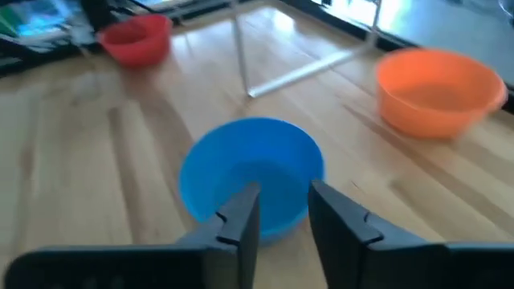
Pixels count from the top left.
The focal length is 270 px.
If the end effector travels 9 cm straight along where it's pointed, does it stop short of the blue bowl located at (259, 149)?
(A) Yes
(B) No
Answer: (A) Yes
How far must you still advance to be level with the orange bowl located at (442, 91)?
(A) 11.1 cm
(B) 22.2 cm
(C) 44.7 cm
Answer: (B) 22.2 cm
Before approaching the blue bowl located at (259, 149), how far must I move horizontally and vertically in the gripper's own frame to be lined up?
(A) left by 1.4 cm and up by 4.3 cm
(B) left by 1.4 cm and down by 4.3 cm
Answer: (B) left by 1.4 cm and down by 4.3 cm
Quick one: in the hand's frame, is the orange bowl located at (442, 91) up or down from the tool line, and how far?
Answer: up by 0.8 cm
